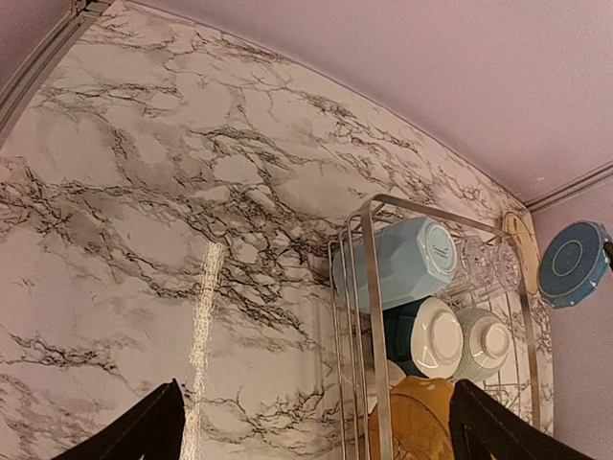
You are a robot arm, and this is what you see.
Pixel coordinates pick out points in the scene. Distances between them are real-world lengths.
### The point at (157, 161) from the point at (333, 205), distance?
22.0 cm

### The point at (154, 219) and the point at (461, 21): how much farther off is the second one?
10.5 cm

### Could you tell me how far apart the point at (290, 260) and the point at (154, 219) really are?
14.9 cm

### So how far away from us is the point at (330, 193) in this picture?
41.5 cm

### Give me the depth of the point at (157, 161).
30.7 cm

### Who's farther from the camera here, the point at (333, 205) or the point at (290, 260)?
the point at (333, 205)

### How far does the camera sit from the point at (152, 31)?
35.5 cm

### How far apart, point to point, are the point at (152, 31) and the point at (330, 193)?
34.8 cm

